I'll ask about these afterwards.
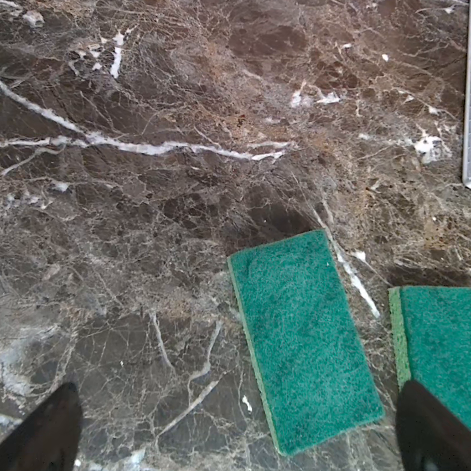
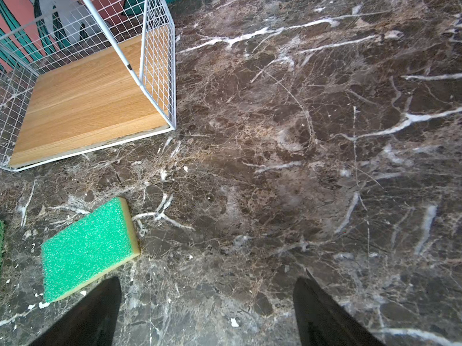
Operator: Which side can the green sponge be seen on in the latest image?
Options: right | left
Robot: left
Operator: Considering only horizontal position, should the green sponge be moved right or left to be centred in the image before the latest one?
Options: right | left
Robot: left
